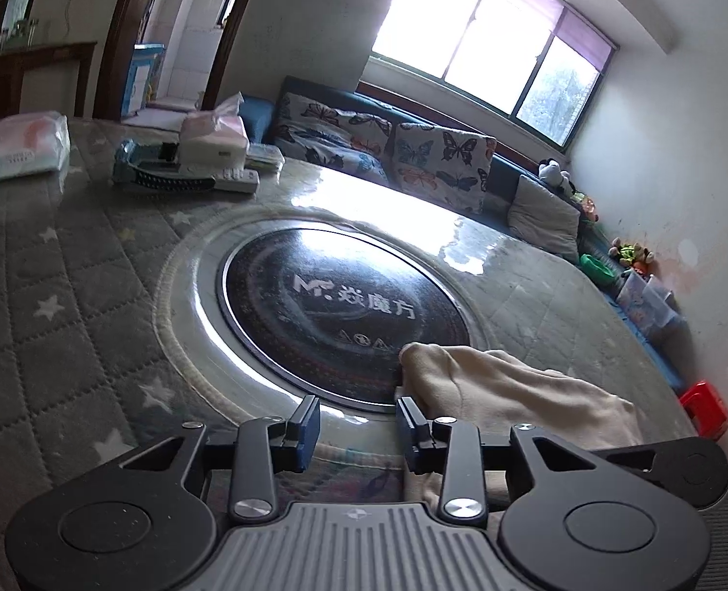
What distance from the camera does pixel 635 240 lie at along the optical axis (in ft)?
6.900

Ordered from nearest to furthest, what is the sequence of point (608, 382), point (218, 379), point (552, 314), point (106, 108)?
point (218, 379)
point (608, 382)
point (552, 314)
point (106, 108)

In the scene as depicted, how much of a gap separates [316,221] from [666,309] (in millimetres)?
2162

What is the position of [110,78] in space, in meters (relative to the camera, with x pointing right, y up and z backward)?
(-1.566, 1.398, -1.541)

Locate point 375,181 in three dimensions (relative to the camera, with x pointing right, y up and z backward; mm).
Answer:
(60, 567, -1732)

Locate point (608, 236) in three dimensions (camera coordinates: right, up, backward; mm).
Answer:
(1928, 498, -2370)

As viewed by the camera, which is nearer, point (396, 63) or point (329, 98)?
point (329, 98)

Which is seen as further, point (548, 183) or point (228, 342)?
point (548, 183)

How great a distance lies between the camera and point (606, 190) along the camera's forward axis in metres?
2.418

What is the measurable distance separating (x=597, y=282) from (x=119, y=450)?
247.9cm

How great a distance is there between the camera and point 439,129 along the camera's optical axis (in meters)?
1.892

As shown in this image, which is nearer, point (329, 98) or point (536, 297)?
point (536, 297)

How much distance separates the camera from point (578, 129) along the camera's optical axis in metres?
2.762

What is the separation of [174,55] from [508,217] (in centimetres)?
392.8

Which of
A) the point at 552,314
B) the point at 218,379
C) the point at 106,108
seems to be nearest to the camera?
the point at 218,379

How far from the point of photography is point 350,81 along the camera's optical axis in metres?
1.866

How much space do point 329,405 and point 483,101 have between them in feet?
10.335

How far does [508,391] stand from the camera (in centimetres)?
24.9

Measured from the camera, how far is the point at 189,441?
0.266 feet

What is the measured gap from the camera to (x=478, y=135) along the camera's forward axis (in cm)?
194.3

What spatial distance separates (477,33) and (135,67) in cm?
277.2

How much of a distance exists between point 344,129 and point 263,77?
1.989ft

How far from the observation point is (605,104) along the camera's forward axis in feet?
7.959
